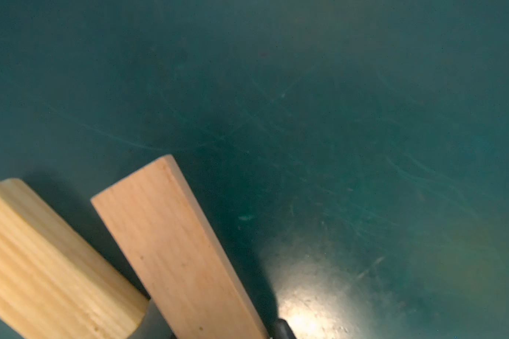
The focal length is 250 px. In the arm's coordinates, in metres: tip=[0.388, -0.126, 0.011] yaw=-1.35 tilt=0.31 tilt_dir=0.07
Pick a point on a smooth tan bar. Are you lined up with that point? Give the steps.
Smooth tan bar: pixel (182, 273)
Going straight down, the gripper lands at: (226, 336)
Gap right in the picture ~ -0.015 m
Gap up in the picture ~ 0.029 m
Picture right, in the arm's axes = (cos(yaw), sin(yaw)) = (cos(-1.35), sin(-1.35)) = (0.219, -0.976)
Picture up, in the arm's axes = (-sin(yaw), cos(yaw)) = (0.976, 0.219)
Move = gap right * picture right + gap up * picture up = -0.015 * (0.219, -0.976) + 0.029 * (0.976, 0.219) = (0.025, 0.021) m
Target = tip + move = (0.388, -0.126) + (0.025, 0.021) = (0.413, -0.105) m
Length of the move = sqrt(0.025**2 + 0.021**2) = 0.033 m
Lined up (within 0.02 m)? 0.033 >= 0.02, so no
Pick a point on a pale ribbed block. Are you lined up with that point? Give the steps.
Pale ribbed block: pixel (33, 276)
Going straight down, the gripper lands at: (226, 336)
Gap right in the picture ~ -0.060 m
Gap up in the picture ~ 0.029 m
Picture right, in the arm's axes = (cos(yaw), sin(yaw)) = (cos(-1.35), sin(-1.35)) = (0.219, -0.976)
Picture up, in the arm's axes = (-sin(yaw), cos(yaw)) = (0.976, 0.219)
Move = gap right * picture right + gap up * picture up = -0.060 * (0.219, -0.976) + 0.029 * (0.976, 0.219) = (0.015, 0.065) m
Target = tip + move = (0.388, -0.126) + (0.015, 0.065) = (0.403, -0.061) m
Length of the move = sqrt(0.015**2 + 0.065**2) = 0.067 m
Lined up (within 0.02 m)? 0.067 >= 0.02, so no
